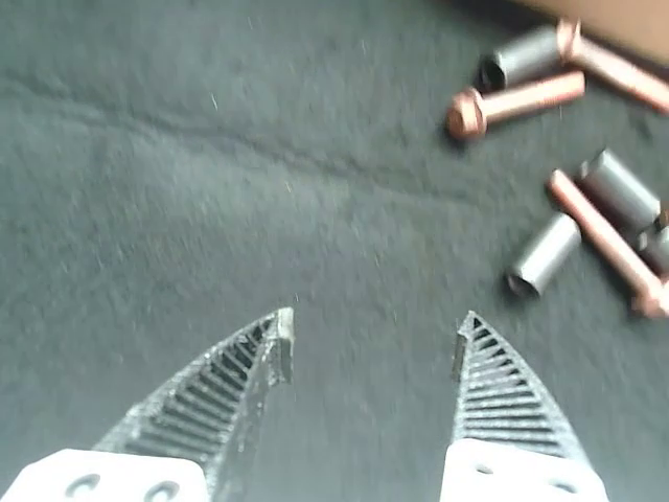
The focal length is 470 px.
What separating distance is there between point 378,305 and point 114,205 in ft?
0.370

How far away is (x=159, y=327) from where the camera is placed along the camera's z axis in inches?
7.11

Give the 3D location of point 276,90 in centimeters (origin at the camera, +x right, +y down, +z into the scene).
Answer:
(-2.6, -6.9, 20.7)

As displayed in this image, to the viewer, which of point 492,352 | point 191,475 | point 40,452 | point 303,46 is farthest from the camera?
point 303,46

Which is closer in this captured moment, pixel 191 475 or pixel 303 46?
pixel 191 475

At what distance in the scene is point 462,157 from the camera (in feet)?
0.698

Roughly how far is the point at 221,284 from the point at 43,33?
13.0cm

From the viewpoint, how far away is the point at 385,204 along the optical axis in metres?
0.203

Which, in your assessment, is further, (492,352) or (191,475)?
(492,352)

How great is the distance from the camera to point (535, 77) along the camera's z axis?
0.223 meters

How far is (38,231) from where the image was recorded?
181 mm

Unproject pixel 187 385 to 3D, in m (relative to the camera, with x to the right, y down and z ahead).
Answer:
(-0.030, 0.028, 0.096)

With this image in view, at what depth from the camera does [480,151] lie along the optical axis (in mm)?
215

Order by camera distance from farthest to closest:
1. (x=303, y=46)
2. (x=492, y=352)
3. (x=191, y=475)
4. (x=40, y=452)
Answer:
(x=303, y=46) > (x=40, y=452) > (x=492, y=352) > (x=191, y=475)

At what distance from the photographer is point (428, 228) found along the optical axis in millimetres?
204

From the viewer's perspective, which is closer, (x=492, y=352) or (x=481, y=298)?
(x=492, y=352)

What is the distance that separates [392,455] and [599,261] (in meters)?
0.125

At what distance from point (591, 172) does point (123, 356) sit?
210 mm

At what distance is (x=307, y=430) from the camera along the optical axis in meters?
0.181

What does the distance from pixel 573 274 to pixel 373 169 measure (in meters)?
0.099

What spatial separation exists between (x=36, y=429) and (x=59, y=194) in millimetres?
87

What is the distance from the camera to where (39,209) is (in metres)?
0.183

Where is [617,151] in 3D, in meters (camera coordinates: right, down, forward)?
(0.134, -0.047, 0.225)
